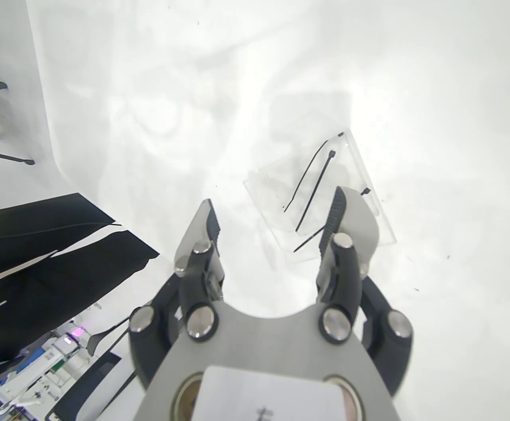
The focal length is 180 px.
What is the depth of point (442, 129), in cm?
12.8
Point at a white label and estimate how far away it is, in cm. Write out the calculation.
Location: (231, 395)
Edges: (199, 393), (342, 393)
Apparent span = 342 - 199 = 143 px
Real span ~ 3.6 cm
Distance from the camera = focal length * real span / apparent span = 180 * 3.6 / 143 = 4.5 cm
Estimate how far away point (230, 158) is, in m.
0.194
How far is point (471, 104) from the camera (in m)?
0.119
